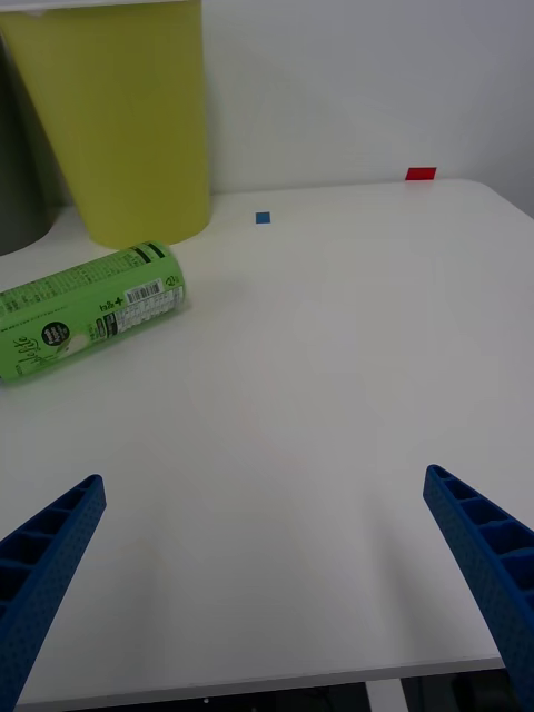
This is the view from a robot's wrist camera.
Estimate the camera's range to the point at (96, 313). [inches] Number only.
13.4
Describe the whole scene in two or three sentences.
A green can with printed labels lies on its side on a white surface, in front of a yellow container and next to a dark container at the left edge. A small blue square and a small red patch are visible toward the back. Two blue gripper fingers reach in from the lower left and right.
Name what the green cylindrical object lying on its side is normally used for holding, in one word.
Drinks
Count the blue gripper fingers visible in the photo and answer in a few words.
Two gripper fingers
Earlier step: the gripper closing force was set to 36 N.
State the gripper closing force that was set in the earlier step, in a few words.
36 N
